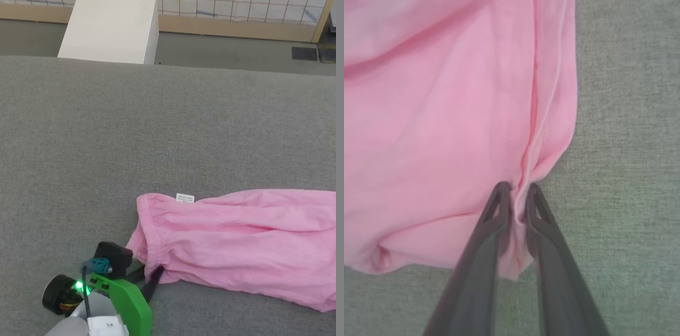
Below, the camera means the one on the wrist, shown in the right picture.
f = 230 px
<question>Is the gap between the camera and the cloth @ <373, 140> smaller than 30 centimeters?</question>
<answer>Yes</answer>
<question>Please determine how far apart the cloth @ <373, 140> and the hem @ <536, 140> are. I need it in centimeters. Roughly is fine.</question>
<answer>Around 8 centimeters</answer>
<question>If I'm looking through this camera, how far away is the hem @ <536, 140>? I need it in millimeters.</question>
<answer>Around 101 millimeters</answer>
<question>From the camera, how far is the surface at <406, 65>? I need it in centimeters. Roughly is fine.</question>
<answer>Around 12 centimeters</answer>
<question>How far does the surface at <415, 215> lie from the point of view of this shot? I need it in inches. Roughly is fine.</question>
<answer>Around 4 inches</answer>
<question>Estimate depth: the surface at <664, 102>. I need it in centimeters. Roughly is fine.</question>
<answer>Around 10 centimeters</answer>
